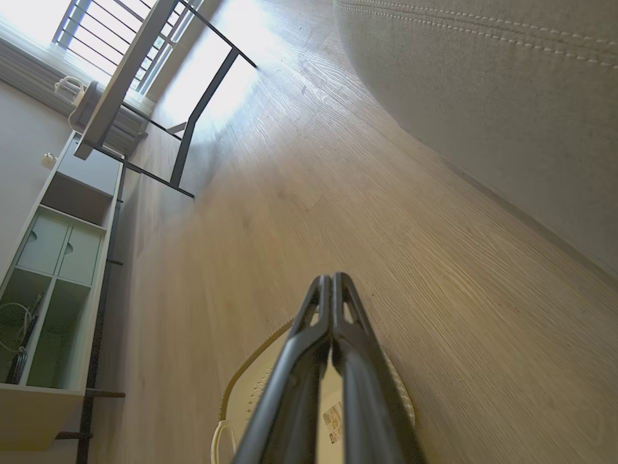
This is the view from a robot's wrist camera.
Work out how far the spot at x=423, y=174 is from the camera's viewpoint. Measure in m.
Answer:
~0.59 m
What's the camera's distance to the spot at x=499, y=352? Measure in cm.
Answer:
~40 cm
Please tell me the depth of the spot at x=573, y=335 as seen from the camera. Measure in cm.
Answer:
~35 cm
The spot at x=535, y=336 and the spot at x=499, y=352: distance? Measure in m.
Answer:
~0.05 m
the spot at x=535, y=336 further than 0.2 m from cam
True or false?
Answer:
True
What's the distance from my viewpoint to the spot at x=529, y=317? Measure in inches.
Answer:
~15 in
